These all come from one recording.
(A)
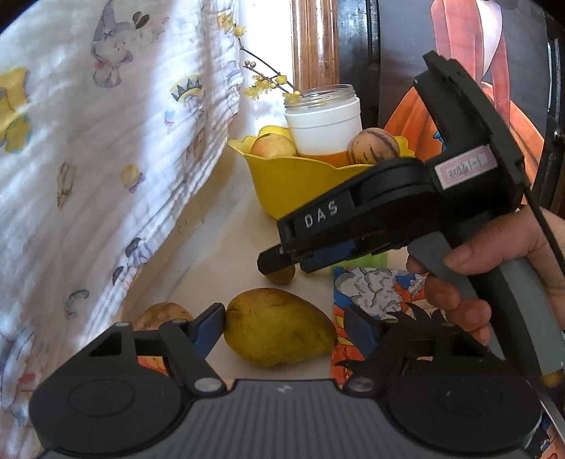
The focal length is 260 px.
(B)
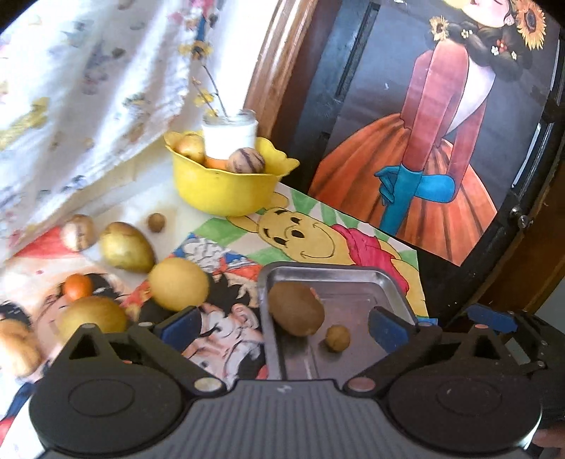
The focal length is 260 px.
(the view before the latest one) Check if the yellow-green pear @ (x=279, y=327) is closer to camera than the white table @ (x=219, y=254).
Yes
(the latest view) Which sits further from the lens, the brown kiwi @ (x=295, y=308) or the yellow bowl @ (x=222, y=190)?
The yellow bowl
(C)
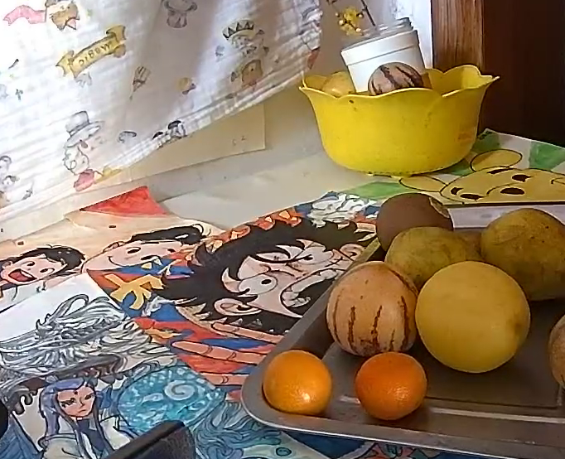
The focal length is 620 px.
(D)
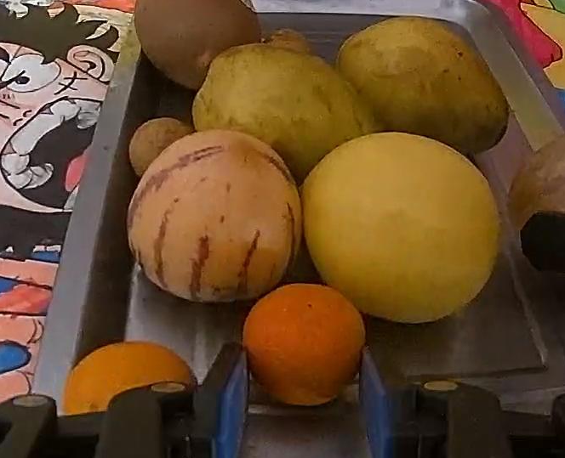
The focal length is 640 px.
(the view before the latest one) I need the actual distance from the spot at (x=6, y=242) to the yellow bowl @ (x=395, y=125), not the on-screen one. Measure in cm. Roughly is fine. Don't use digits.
Forty centimetres
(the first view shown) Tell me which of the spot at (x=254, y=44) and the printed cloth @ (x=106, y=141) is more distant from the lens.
The spot at (x=254, y=44)
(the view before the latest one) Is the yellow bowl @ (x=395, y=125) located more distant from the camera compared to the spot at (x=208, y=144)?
No
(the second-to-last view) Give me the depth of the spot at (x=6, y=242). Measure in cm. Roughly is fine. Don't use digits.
Fifty-eight centimetres
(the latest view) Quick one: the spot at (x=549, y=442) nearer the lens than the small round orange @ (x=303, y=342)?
Yes
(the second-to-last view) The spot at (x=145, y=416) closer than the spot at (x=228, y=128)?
Yes
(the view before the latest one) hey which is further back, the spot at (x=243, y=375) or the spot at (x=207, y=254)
The spot at (x=207, y=254)
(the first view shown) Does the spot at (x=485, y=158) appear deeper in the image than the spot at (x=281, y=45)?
No
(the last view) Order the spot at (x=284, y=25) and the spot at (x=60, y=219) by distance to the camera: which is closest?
The spot at (x=60, y=219)
